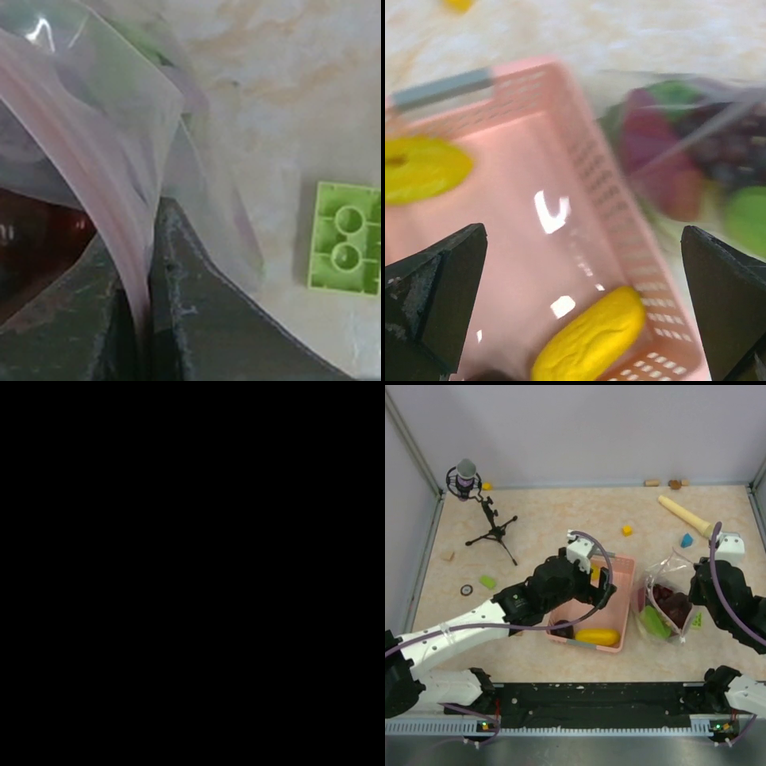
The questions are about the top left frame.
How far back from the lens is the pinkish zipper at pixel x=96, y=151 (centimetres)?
about 11.1 centimetres
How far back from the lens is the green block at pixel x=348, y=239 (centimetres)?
about 37.0 centimetres
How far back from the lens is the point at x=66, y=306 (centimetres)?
about 9.4 centimetres
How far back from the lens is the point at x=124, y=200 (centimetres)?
about 11.3 centimetres
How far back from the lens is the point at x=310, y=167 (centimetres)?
about 38.7 centimetres
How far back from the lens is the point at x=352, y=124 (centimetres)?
about 38.7 centimetres
